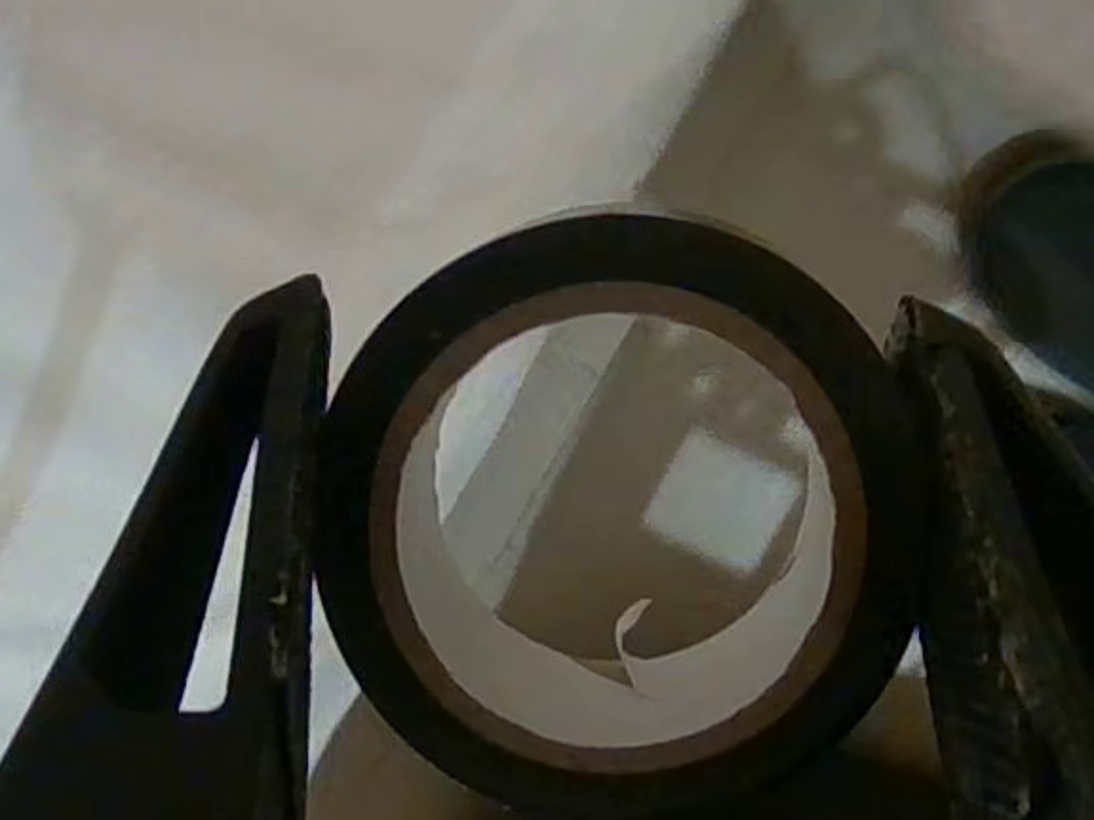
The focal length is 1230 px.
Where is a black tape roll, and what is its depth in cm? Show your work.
Location: (615, 261)
Edges: (557, 222), (682, 806)
Apparent size = sqrt((682 - 557)^2 + (806 - 222)^2) = 597 px
Actual size: about 4.4 cm
Distance from the camera = focal length * actual size / apparent size = 1230 * 4.4 / 597 = 9.1 cm
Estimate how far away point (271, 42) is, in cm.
17.2
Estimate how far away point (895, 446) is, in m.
0.09
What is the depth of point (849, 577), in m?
0.09
